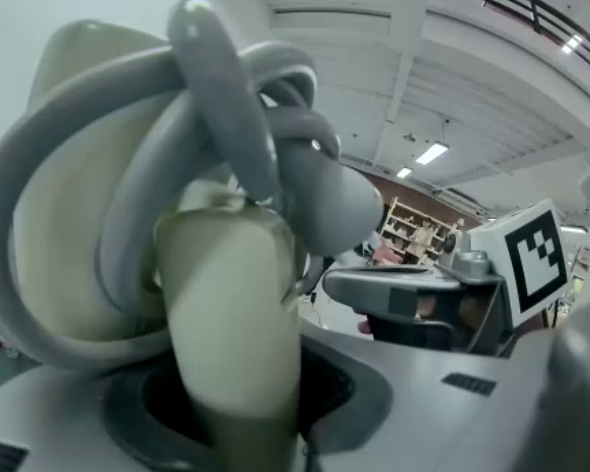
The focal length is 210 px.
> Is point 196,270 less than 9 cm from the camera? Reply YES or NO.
YES.
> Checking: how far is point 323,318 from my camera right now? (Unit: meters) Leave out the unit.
2.147
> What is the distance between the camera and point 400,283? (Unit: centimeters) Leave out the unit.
15.5
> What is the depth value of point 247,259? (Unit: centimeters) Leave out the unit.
5.9
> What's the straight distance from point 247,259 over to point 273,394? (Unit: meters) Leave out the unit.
0.052
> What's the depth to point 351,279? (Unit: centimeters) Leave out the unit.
17.2
